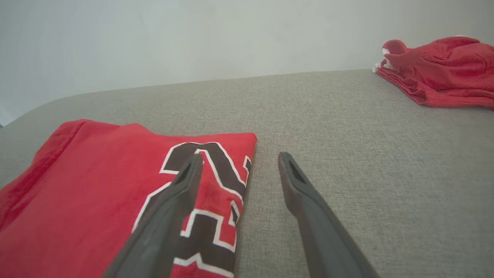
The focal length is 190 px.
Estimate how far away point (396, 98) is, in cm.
24.8
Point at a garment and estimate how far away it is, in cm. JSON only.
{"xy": [105, 165], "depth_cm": 15.6}
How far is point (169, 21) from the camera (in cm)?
49.9
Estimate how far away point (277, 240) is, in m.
0.133
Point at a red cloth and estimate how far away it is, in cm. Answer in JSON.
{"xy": [443, 75], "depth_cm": 21.5}
